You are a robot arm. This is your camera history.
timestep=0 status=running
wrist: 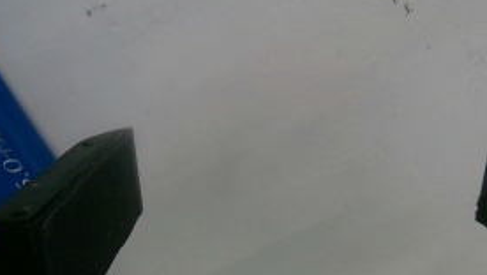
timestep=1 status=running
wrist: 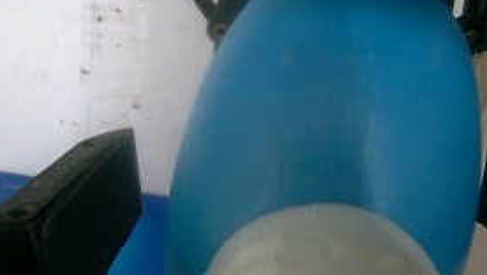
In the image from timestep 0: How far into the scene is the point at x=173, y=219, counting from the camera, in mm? About 207 millimeters.
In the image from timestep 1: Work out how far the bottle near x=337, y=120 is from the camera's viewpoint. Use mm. About 69 millimeters from the camera.
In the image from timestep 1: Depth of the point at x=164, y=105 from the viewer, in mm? About 332 millimeters.
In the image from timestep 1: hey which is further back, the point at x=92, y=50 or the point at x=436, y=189 The point at x=92, y=50.
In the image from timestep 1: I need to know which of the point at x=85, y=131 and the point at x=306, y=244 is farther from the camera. Looks like the point at x=85, y=131.
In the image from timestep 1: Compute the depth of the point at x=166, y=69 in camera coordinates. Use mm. Depth: 323 millimeters.
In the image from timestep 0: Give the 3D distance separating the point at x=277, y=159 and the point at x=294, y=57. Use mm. Estimated: 52 millimeters.
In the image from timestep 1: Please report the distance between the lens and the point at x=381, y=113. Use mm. That's 69 millimeters.
